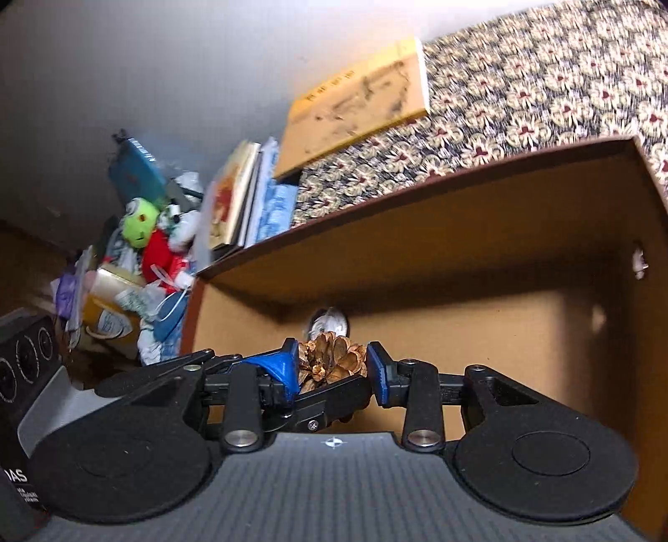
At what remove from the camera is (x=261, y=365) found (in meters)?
0.098

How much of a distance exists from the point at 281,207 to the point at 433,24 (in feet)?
1.136

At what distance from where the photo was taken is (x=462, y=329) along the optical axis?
0.197 m

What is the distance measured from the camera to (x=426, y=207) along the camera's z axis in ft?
0.459

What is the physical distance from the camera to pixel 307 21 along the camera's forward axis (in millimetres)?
333

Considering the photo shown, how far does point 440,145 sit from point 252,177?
344 mm

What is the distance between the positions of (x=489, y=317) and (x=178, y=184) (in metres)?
0.610

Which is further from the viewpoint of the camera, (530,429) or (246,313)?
(246,313)

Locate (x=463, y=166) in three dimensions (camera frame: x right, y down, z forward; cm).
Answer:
(11.0, -9.0, 24.1)

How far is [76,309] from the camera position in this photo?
0.760m

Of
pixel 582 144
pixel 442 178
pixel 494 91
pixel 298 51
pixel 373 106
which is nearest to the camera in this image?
pixel 582 144

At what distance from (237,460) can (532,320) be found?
0.184m

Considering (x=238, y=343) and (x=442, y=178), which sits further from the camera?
(x=238, y=343)

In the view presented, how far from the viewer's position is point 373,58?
37.0 cm

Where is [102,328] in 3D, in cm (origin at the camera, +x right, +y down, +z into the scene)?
(-57.8, 14.0, 60.6)

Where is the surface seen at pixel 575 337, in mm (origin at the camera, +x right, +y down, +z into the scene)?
(144, 39, 143)

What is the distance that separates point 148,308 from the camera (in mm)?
601

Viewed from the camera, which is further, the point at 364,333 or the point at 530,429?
the point at 364,333

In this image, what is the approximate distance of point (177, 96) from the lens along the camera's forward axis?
471 mm

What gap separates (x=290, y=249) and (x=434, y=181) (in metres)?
0.102

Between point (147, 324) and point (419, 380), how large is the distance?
718 millimetres

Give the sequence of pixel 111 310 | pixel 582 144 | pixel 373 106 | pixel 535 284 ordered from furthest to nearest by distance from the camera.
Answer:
pixel 111 310 > pixel 373 106 > pixel 535 284 > pixel 582 144

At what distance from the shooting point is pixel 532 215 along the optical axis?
0.421 feet
